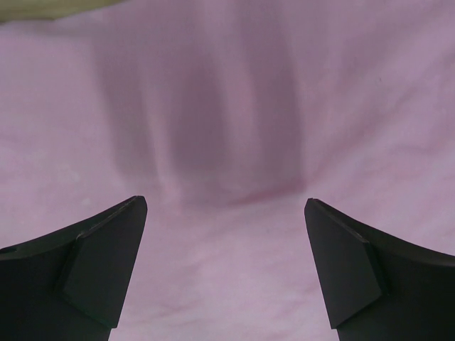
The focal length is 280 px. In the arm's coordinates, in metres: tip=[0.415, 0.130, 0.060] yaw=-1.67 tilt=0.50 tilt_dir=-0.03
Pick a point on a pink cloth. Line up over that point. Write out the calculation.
Pink cloth: at (228, 110)
Spot straight below the gripper: (227, 173)
Gap right in the image ~ 0.002 m
Gap up in the image ~ 0.042 m
Image right, in the arm's axes = (cos(yaw), sin(yaw)) = (cos(-1.67), sin(-1.67)) = (-0.099, -0.995)
Image up, in the arm's axes = (-sin(yaw), cos(yaw)) = (0.995, -0.099)
Move = gap right * image right + gap up * image up = 0.002 * (-0.099, -0.995) + 0.042 * (0.995, -0.099) = (0.042, -0.006) m
Goal = tip + move = (0.415, 0.130) + (0.042, -0.006) = (0.457, 0.124) m
Distance to move = sqrt(0.042**2 + (-0.006)**2) = 0.042 m
Lined up before moving (within 0.02 m)? 0.042 >= 0.02, so no
